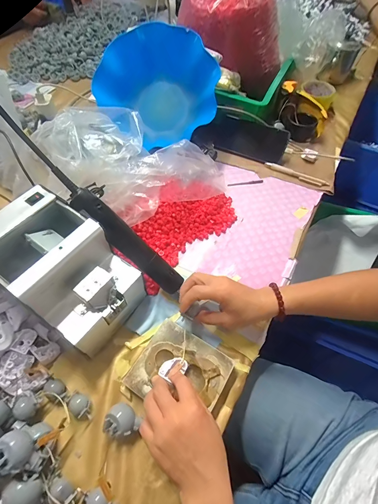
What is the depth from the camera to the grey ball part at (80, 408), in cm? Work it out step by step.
Edge pixels: (79, 393), (79, 420)
Physical span across the view ≈ 3.4 cm
Apparent span = 420 − 393 = 27 px
Focal length ≈ 270 px
Depth = focal length × physical span ÷ apparent span = 270 × 3.4 ÷ 27 = 34.0 cm
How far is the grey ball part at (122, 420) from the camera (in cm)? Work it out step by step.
Edge pixels: (104, 420), (141, 420)
Physical span across the view ≈ 4.5 cm
Apparent span = 141 − 104 = 37 px
Depth = focal length × physical span ÷ apparent span = 270 × 4.5 ÷ 37 = 32.8 cm
